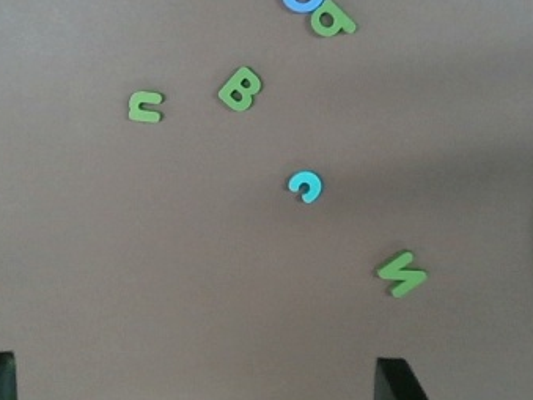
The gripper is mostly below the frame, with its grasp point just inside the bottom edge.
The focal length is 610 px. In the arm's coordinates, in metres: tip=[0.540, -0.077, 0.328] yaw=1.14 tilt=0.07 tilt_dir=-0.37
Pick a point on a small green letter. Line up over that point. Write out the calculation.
Small green letter: pixel (238, 93)
Going straight down, the gripper lands at: (220, 169)
Error right in the image ≈ 0.016 m
Error up in the image ≈ 0.060 m
Image right, in the arm's axes = (cos(yaw), sin(yaw)) = (cos(1.14), sin(1.14)) = (0.418, 0.909)
Image up, in the arm's axes = (-sin(yaw), cos(yaw)) = (-0.909, 0.418)
Move = error right × image right + error up × image up = 0.016 × (0.418, 0.909) + 0.060 × (-0.909, 0.418) = (-0.048, 0.040) m
Goal = tip + move = (0.540, -0.077) + (-0.048, 0.040) = (0.492, -0.037) m
Distance to move = √((-0.048)² + 0.040²) = 0.062 m
Lined up to begin with (within 0.02 m)? 0.062 ≥ 0.02, so no
